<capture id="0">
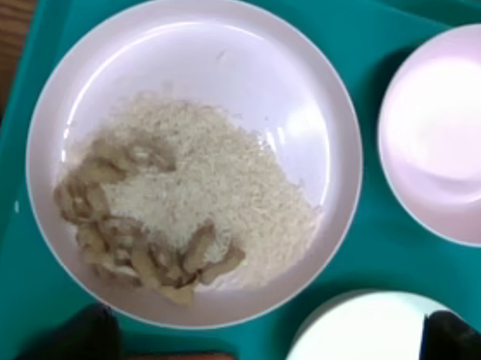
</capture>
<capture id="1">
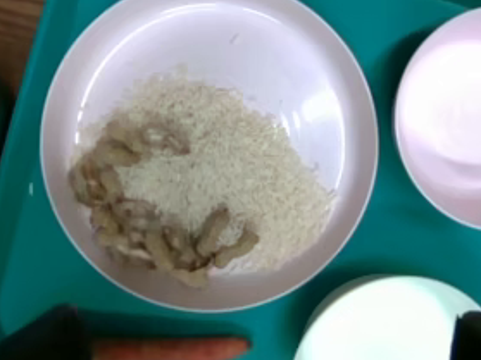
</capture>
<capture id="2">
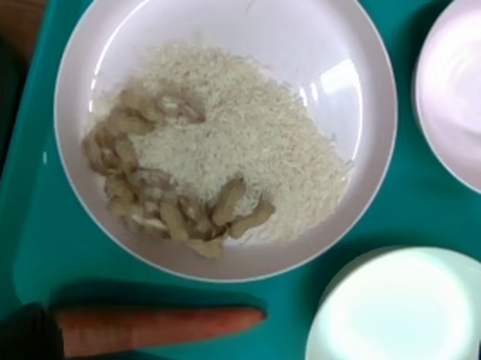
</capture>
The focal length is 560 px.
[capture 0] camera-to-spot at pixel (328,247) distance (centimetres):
32.5
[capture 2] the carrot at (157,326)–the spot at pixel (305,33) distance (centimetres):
18.3
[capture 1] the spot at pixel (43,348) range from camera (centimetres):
8.1
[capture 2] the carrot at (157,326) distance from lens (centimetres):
31.9
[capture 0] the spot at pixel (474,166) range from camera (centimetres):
33.5
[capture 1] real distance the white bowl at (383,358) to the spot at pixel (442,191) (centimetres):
10.6
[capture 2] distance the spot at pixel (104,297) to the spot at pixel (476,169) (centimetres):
22.7
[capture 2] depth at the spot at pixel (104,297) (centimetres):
33.6
